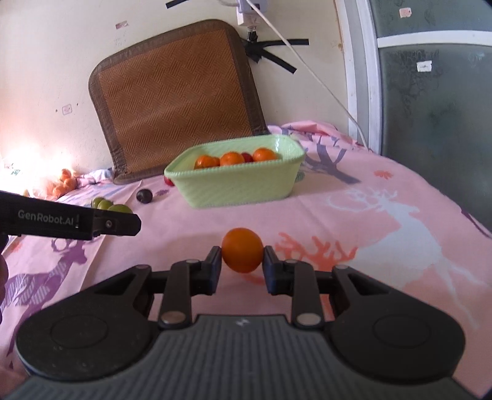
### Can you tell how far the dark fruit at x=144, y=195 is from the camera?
roughly 31 cm

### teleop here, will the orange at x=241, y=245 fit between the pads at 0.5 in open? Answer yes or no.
no

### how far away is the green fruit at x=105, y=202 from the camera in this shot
roughly 28 cm

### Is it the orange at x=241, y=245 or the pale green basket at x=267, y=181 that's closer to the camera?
the orange

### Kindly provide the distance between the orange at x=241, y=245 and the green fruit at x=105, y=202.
roughly 25 cm

